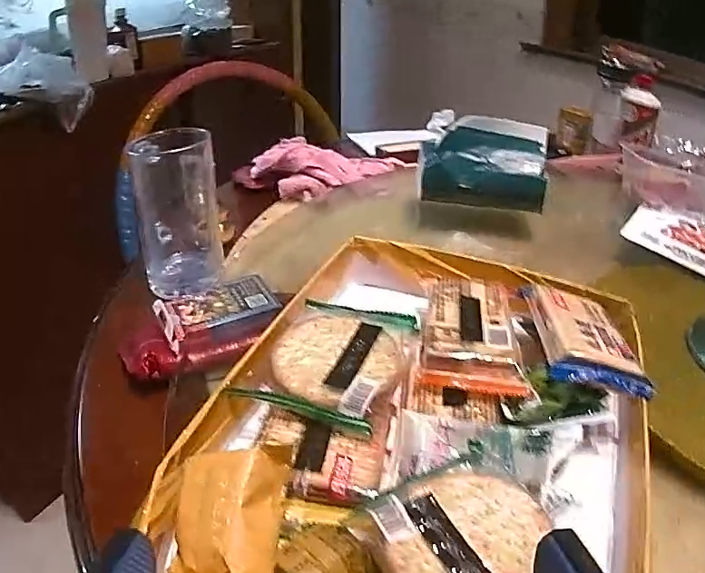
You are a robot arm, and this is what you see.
Depth difference? the green tissue box at 479,172 vs. the red packet at 193,356. -> 0.188 metres
What's the as-the-crow-flies distance from the blue-edged pack at 590,337 to the yellow tray at 636,518? -> 0.116 metres
Depth to the round cracker pack at 463,536, please. -> 0.207 metres
Is the yellow pouch at 226,522 in excess of 0.08 metres from the lens? -> yes
